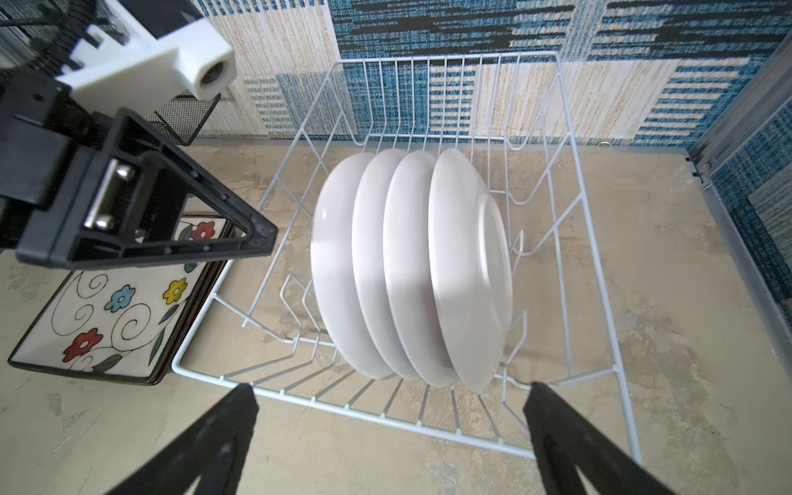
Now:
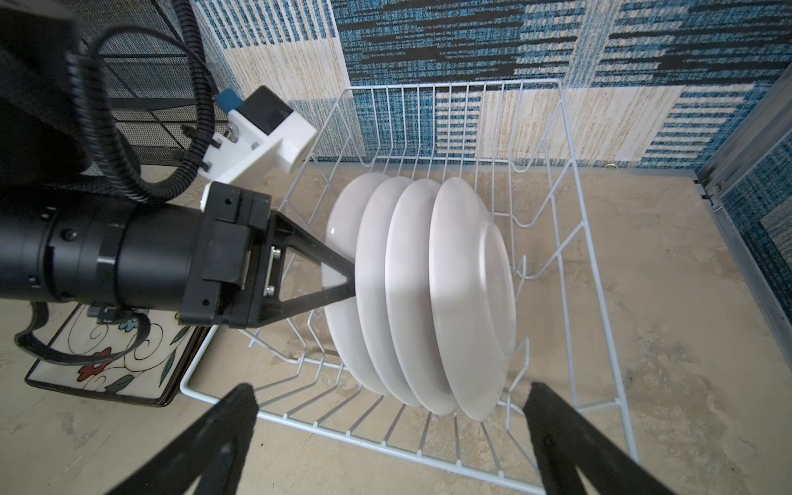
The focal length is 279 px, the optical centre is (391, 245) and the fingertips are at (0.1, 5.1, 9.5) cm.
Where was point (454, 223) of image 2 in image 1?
[453, 197]
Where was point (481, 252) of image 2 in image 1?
[480, 227]
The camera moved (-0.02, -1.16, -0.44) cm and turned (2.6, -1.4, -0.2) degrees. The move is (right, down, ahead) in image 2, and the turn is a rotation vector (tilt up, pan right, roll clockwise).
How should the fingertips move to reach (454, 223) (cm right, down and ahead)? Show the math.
Match in image 1: (453, 197)
Lens distortion: small, but non-square pixels can throw off triangulation
Depth by eye: about 19.3 cm
Right of the camera = (x - centre x) * depth / focal length = (454 - 391) * 19.3 / 279 = 4.4 cm
Down from the camera = (y - centre y) * depth / focal length = (223 - 245) * 19.3 / 279 = -1.5 cm
From the fingertips = (right, down, depth) - fingertips = (4.4, -1.5, 19.3) - (0.1, 5.1, 9.5) = (4.3, -6.6, 9.8) cm
If I closed now, would that point be between the fingertips? no
